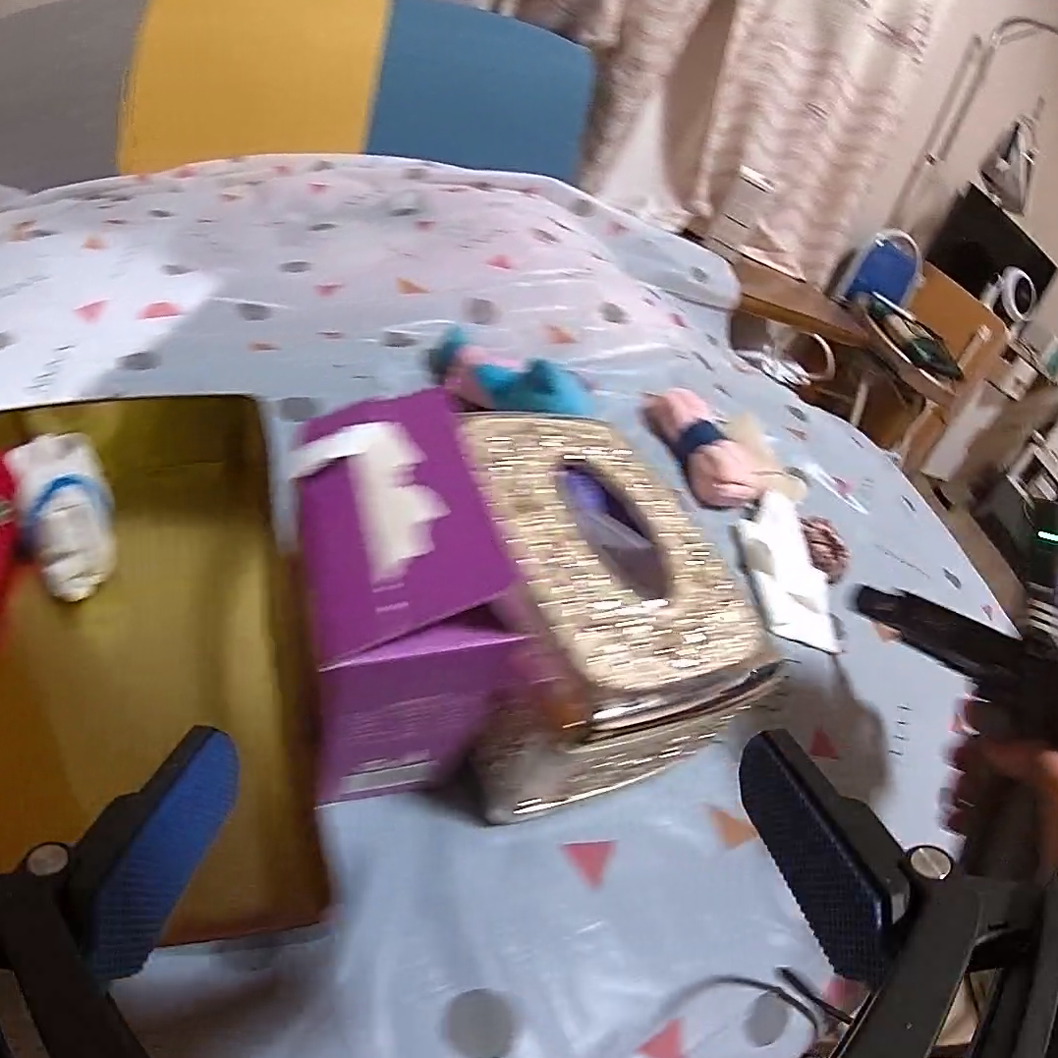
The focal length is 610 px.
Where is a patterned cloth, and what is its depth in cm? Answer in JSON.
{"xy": [494, 985], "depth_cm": 19.8}
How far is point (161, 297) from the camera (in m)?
0.451
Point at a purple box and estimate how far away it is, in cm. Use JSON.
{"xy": [413, 653], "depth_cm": 16.4}
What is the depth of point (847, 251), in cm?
154.5
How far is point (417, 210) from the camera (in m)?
0.670
